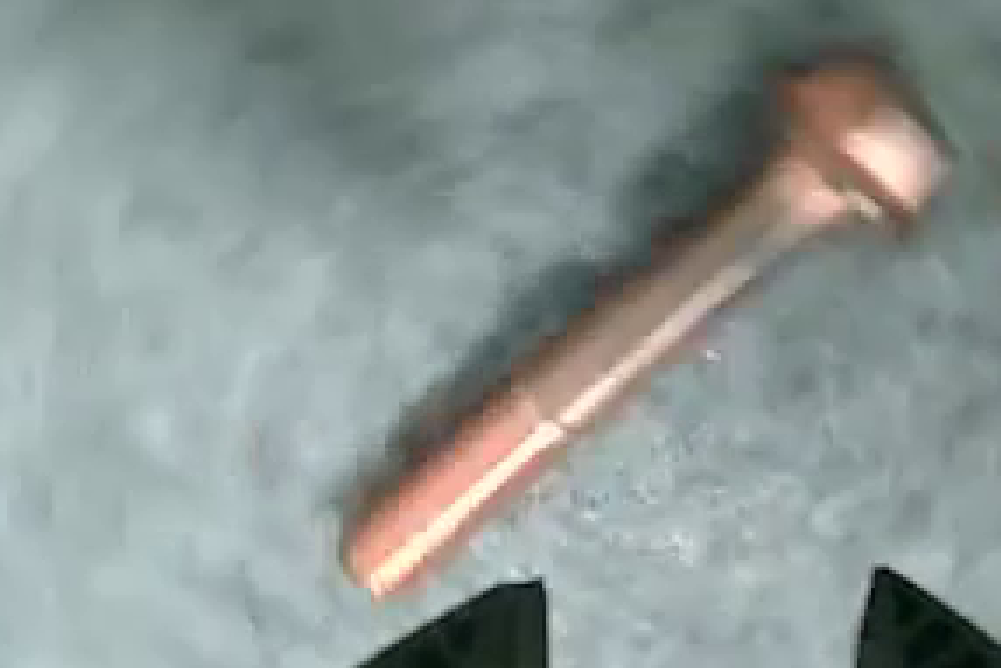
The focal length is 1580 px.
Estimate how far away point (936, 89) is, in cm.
15.2
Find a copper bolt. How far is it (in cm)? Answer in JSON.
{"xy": [855, 155], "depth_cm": 14.8}
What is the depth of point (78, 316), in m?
0.15
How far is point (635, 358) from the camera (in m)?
0.16
